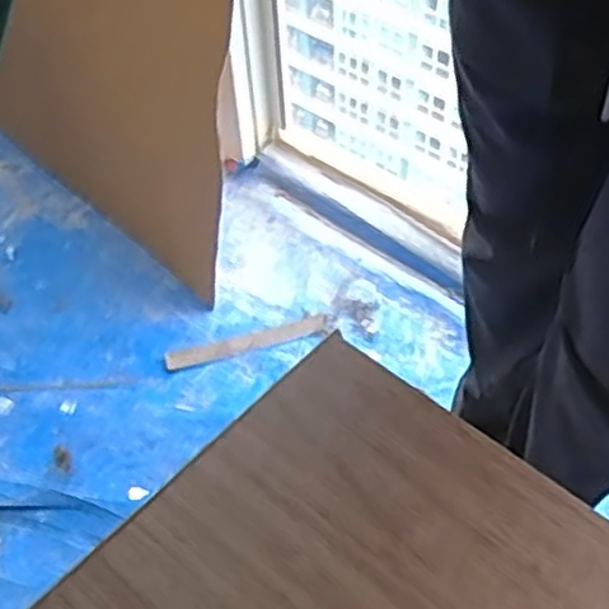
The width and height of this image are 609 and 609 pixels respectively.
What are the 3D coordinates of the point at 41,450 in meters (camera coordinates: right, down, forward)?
(-0.344, 0.191, 1.093)

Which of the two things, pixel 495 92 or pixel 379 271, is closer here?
pixel 495 92

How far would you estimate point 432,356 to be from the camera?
1167mm

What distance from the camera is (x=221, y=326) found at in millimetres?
1212

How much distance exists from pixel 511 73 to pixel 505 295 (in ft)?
1.000

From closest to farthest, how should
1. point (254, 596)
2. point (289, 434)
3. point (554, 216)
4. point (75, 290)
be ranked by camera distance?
point (254, 596)
point (289, 434)
point (554, 216)
point (75, 290)

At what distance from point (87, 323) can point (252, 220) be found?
0.989ft

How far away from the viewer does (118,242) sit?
1.303 m

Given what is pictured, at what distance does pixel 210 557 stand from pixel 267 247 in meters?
0.975

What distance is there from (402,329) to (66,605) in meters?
0.895

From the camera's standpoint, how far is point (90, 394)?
1144 mm

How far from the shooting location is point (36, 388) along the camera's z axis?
1.154 meters

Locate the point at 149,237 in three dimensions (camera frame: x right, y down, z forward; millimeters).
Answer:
(-259, -111, 1416)

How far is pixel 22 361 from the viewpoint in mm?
1155

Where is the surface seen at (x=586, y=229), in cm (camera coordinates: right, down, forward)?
(18.7, -4.9, 59.2)

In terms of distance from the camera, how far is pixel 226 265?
1266 millimetres

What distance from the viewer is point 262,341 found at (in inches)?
47.36

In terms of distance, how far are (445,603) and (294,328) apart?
0.892 meters

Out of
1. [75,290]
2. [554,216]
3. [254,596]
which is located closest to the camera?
[254,596]

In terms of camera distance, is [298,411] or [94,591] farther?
[298,411]

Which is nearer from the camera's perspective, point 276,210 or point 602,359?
point 602,359

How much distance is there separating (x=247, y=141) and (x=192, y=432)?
48.1cm

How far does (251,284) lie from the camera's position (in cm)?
125.6
